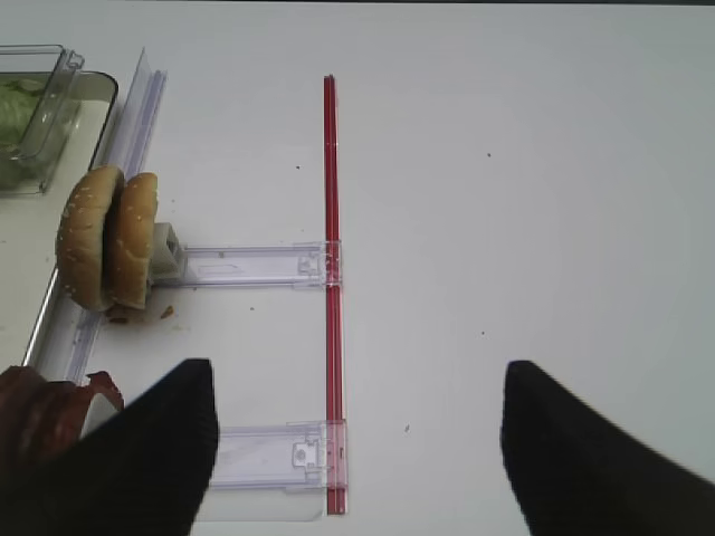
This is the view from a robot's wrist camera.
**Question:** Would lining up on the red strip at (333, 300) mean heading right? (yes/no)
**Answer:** no

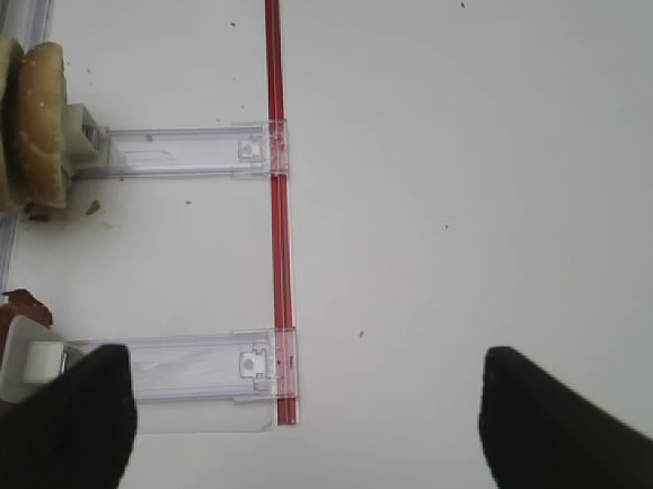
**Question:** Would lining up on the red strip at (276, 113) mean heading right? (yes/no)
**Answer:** no

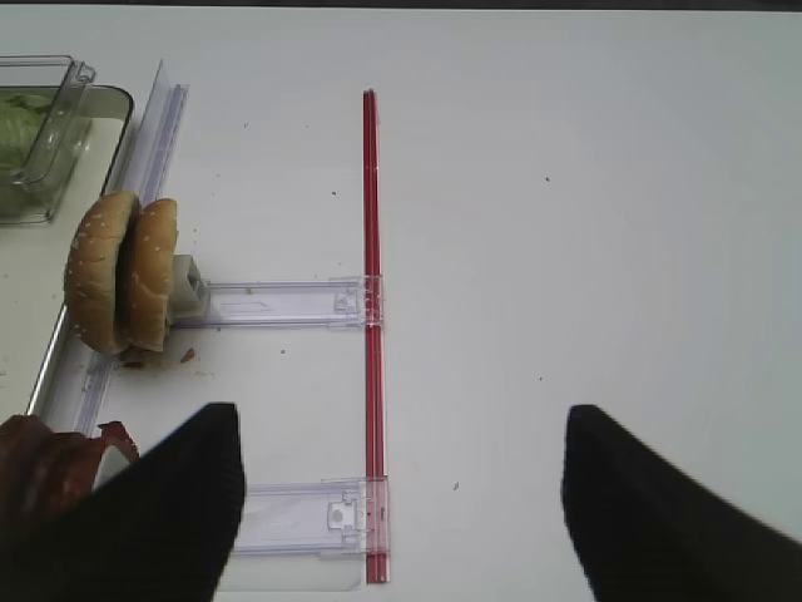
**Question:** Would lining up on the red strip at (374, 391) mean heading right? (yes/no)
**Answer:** no

